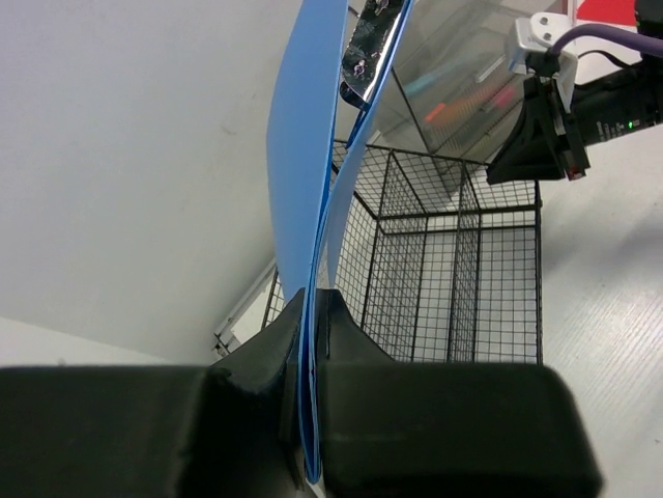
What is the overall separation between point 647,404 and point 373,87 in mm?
463

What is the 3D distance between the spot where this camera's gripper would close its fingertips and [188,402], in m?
0.111

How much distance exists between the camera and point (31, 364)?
492 millimetres

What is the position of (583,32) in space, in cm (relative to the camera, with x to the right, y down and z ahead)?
(16.7, -14.9, 26.8)

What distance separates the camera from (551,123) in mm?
353

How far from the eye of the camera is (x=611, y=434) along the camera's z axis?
0.409m

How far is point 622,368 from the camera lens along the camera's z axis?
16.85 inches

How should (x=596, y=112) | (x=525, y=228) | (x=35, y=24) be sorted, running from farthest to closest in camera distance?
(x=525, y=228), (x=35, y=24), (x=596, y=112)

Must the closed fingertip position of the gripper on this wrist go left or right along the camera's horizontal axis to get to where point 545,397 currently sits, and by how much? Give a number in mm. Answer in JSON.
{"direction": "right", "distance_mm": 23}

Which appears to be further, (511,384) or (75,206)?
(75,206)

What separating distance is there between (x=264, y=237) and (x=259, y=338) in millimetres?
660

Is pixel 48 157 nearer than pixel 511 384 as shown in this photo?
No

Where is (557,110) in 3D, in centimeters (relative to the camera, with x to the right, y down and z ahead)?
(19.0, -12.2, 34.1)

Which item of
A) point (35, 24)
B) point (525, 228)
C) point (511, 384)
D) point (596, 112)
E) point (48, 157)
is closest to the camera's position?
point (511, 384)

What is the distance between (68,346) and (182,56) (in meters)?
0.431

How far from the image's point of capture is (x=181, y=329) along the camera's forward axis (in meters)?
0.728

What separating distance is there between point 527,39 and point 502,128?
0.890ft

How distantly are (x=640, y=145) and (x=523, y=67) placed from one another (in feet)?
0.985

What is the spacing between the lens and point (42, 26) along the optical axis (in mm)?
413

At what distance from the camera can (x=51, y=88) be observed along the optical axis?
0.442 meters

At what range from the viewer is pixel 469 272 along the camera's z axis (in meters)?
0.550

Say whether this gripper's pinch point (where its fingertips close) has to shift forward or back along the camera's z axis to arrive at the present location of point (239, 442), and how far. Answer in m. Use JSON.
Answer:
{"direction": "back", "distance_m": 0.096}

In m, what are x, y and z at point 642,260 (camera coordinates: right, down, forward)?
(0.354, 0.007, 0.459)

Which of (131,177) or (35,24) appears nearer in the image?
(35,24)

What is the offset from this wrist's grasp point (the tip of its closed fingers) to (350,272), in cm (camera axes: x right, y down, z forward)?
(3.1, 1.2, 48.9)

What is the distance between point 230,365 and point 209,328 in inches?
28.85

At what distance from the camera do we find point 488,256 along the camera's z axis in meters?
0.549
